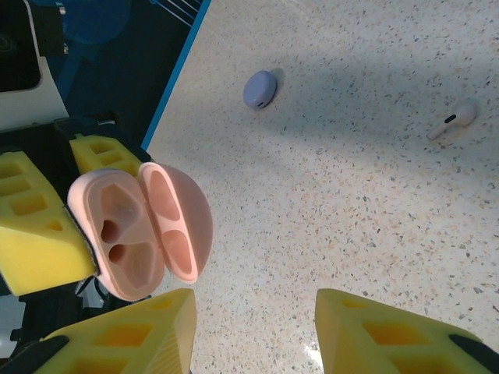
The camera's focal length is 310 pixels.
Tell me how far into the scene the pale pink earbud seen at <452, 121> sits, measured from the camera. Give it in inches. Approx. 8.1 inches.
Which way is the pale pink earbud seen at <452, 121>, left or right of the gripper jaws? Right.
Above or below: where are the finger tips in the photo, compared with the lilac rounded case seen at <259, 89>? Below.
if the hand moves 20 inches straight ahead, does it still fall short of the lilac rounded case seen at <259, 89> No.
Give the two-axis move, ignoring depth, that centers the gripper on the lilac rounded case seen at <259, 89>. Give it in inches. Right by 0.3 inches and up by 0.7 inches.
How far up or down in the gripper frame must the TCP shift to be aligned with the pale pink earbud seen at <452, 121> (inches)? Up by 0.9 inches.
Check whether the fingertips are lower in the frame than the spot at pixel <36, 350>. No.
